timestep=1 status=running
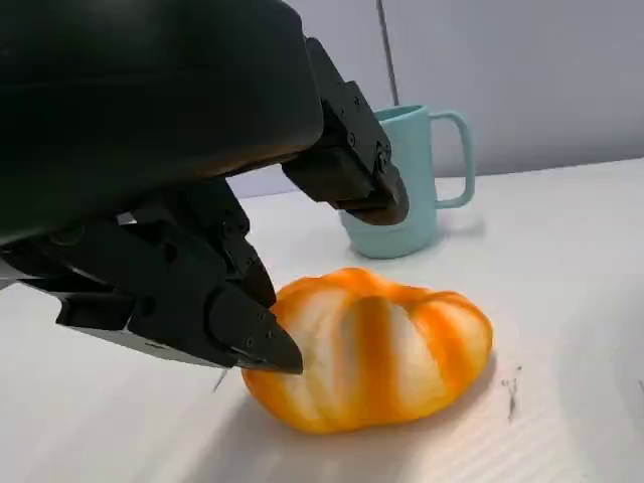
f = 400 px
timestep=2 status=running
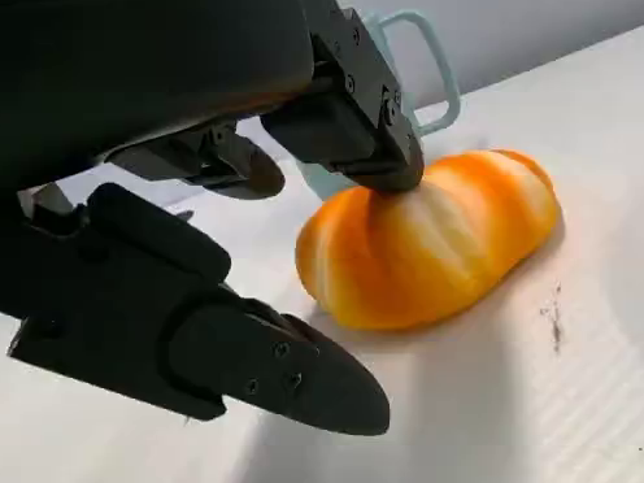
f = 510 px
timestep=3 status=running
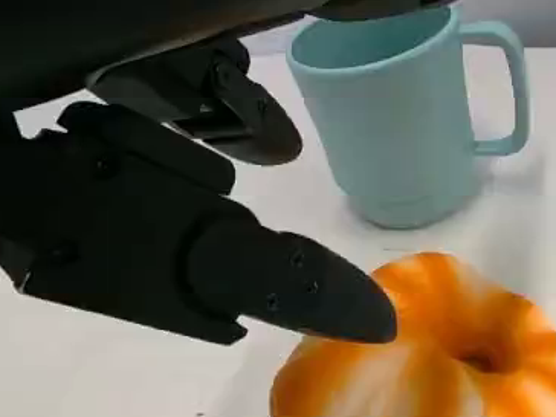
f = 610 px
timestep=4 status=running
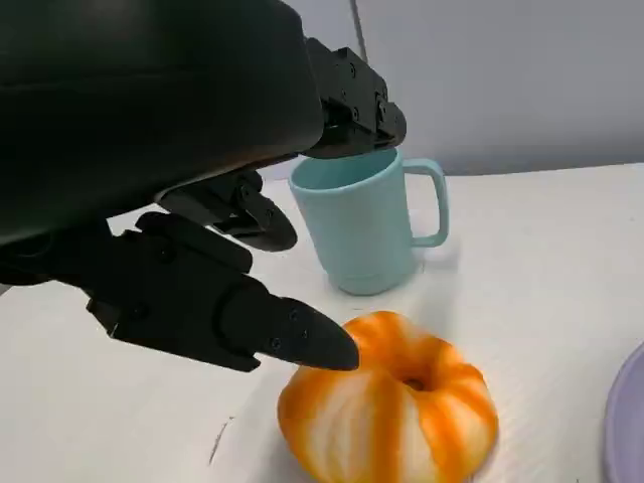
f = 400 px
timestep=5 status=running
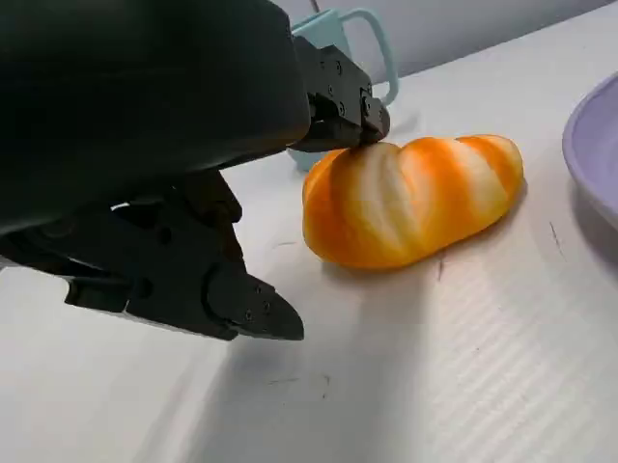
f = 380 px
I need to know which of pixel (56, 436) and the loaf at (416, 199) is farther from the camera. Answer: pixel (56, 436)
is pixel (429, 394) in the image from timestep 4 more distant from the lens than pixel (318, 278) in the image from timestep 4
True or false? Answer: false
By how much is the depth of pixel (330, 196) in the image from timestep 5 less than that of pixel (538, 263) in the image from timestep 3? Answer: 9.9 cm
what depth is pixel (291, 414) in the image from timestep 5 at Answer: 13.5 cm
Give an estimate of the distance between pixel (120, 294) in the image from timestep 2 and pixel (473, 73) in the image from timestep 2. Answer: 43.2 cm
